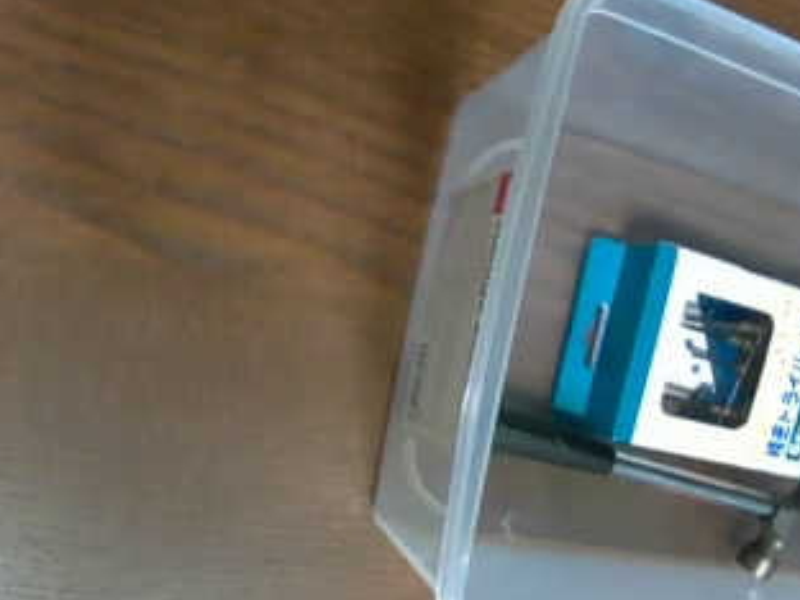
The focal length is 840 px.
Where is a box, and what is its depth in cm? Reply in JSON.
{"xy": [721, 362], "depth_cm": 32.1}
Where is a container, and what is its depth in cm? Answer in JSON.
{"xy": [670, 126], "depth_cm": 31.5}
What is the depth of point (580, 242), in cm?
32.7
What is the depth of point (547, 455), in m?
0.314
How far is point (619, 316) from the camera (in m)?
0.315
